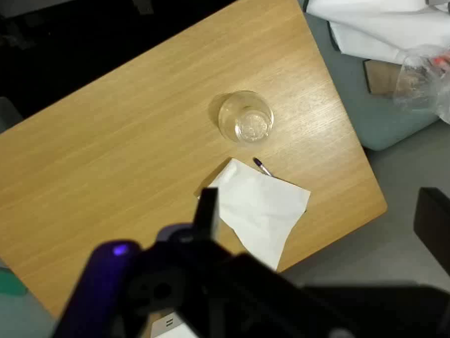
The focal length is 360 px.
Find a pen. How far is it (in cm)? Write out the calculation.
Location: (257, 162)
Endpoints: (253, 157), (272, 176)
Size in the image = √((272 − 253)² + (176 − 157)²) = 27 px
Physical size ≈ 5.1 cm
Distance from the camera = focal length × physical size ÷ size in the image = 360 × 5.1 ÷ 27 = 68.0 cm
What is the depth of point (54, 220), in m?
0.619
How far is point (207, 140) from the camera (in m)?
0.630
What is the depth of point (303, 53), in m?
0.613
